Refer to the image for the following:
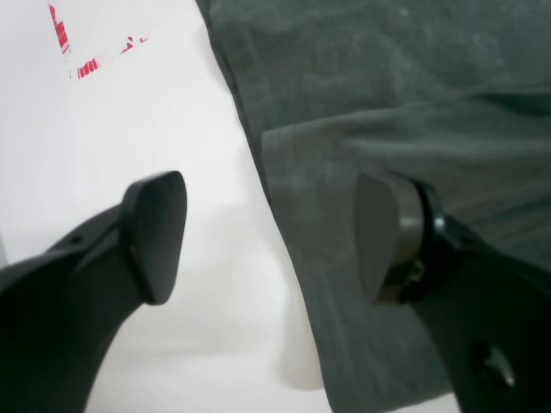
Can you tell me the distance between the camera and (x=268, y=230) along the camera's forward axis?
185 millimetres

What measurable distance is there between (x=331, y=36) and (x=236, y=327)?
0.181 metres

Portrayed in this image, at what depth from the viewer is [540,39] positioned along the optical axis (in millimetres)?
130

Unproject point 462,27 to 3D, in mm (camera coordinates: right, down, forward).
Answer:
(85, -81, 140)

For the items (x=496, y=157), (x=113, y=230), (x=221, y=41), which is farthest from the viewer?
(x=221, y=41)

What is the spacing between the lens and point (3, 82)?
281 mm

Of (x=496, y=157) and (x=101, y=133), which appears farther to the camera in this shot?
(x=101, y=133)

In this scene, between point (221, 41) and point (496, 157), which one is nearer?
point (496, 157)

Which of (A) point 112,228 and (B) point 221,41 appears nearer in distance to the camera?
(A) point 112,228

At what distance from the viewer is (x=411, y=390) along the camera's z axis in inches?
6.06

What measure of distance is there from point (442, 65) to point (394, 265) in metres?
0.114

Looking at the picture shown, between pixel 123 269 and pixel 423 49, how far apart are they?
0.156 metres

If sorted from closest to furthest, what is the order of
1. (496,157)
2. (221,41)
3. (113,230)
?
(113,230), (496,157), (221,41)

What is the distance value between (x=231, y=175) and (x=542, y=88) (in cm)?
15.6

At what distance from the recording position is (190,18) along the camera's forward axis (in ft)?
0.641

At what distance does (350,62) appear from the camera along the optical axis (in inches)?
6.27

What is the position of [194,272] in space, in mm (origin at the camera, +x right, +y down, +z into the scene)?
(-55, 45, 213)

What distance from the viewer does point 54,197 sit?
269mm

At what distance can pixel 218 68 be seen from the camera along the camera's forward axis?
0.625ft

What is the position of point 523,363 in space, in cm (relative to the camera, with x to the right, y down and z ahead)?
(4.6, 2.9, 5.6)

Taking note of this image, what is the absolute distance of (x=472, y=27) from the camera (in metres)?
0.139

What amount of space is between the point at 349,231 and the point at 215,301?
104mm

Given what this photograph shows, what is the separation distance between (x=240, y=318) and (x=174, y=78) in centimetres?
16.1
